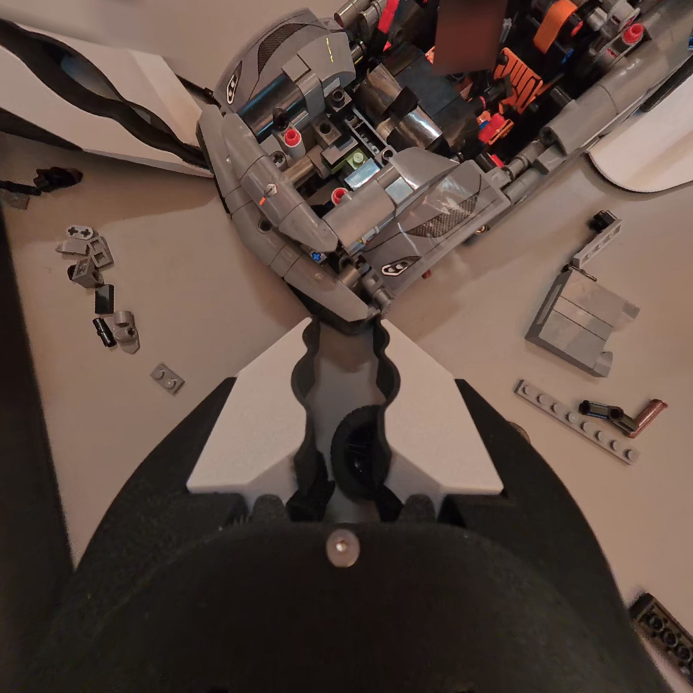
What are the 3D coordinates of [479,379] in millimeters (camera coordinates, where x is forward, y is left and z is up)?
(152, -69, -17)

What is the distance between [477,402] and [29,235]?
24.6 centimetres

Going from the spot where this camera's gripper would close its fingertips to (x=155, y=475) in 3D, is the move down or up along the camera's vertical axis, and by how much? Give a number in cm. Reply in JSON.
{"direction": "down", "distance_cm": 4.3}

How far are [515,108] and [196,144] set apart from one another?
5.96 inches

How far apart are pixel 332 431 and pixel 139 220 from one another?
0.161 metres

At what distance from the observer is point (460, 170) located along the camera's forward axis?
0.111 meters

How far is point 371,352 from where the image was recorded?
0.508 feet

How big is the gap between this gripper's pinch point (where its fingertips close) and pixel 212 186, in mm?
111

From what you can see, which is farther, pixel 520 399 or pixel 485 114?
pixel 520 399

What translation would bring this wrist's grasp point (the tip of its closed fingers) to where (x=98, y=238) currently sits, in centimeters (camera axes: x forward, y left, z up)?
(0.8, 13.7, 4.5)

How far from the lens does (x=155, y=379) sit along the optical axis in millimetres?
153

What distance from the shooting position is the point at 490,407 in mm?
83

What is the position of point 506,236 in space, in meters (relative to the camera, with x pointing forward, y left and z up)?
(0.160, -0.088, 0.061)

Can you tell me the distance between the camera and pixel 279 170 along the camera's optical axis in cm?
11.2

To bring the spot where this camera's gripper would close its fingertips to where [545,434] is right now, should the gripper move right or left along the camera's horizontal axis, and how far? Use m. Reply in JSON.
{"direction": "right", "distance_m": 0.101}

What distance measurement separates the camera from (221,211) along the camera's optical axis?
0.166 m

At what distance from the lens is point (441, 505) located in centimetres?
6.4

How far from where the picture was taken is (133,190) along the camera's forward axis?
168 millimetres

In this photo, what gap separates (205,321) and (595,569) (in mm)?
170

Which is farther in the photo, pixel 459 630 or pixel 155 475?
pixel 155 475

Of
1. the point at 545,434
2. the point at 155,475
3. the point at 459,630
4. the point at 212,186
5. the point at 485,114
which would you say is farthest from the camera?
the point at 212,186

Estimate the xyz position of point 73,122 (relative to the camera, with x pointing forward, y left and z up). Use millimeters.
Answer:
(132, 123, 101)

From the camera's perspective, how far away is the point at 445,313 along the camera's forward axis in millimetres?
156

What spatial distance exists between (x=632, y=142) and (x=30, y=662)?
387mm

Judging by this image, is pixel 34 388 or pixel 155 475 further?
pixel 34 388

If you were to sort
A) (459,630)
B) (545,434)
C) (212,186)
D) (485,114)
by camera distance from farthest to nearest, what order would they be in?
(212,186)
(545,434)
(485,114)
(459,630)

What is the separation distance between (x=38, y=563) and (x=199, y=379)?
0.350 ft
